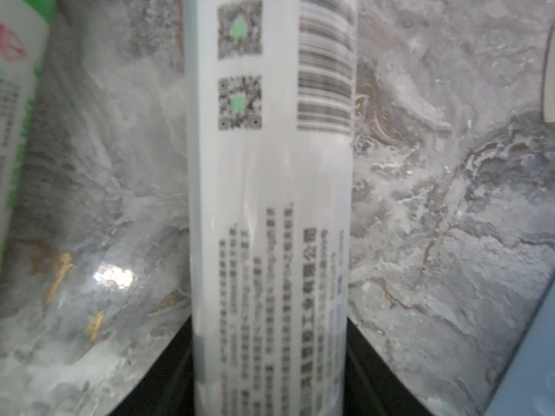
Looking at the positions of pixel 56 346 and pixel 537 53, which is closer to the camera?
pixel 56 346

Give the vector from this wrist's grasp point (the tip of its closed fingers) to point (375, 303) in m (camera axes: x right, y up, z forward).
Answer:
(0.055, -0.001, 0.030)

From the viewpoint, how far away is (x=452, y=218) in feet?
0.435

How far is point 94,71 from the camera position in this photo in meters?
0.077

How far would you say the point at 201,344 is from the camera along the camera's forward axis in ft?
0.227

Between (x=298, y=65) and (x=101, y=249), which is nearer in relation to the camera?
(x=298, y=65)

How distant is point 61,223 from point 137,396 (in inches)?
2.42

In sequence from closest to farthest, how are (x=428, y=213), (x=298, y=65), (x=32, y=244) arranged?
(x=298, y=65) → (x=32, y=244) → (x=428, y=213)

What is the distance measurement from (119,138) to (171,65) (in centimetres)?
3.2

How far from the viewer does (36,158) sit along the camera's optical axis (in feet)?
0.250

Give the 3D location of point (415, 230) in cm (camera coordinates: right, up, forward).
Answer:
(7.3, -1.1, 12.7)

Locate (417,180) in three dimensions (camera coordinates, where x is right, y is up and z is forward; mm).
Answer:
(72, 14, 122)

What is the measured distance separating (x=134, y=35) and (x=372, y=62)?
99 mm

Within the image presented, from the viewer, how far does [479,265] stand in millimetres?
144

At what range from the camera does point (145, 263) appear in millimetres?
93

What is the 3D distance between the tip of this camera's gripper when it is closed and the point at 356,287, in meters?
0.051

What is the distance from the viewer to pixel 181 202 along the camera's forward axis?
9.3cm

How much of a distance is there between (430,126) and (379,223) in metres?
0.053

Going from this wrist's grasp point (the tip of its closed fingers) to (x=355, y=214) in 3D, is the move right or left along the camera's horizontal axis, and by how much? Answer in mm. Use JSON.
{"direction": "right", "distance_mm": 41}

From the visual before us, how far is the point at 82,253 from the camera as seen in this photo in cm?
8.5

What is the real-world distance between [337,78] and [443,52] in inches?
3.66

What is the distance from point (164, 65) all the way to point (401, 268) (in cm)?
14.1

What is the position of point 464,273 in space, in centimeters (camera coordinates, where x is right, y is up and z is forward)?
(10.8, -3.5, 14.1)

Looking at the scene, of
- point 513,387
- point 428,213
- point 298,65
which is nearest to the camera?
point 298,65

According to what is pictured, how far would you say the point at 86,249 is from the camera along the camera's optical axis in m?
0.085

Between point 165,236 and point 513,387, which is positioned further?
point 513,387

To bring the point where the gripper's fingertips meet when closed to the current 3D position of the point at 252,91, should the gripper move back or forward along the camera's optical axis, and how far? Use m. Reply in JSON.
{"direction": "back", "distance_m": 0.042}
